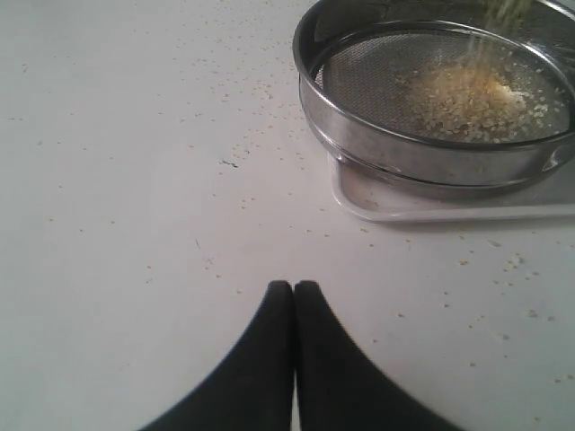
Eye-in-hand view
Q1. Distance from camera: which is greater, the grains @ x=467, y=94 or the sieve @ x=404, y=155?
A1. The grains, by depth.

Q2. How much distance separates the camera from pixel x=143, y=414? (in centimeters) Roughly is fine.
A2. Depth: 21cm.

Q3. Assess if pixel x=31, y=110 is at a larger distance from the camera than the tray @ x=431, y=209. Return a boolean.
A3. True

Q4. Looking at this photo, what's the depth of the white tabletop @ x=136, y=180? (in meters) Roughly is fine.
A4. The white tabletop @ x=136, y=180 sits about 0.32m away.

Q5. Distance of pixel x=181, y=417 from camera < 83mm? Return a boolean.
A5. True

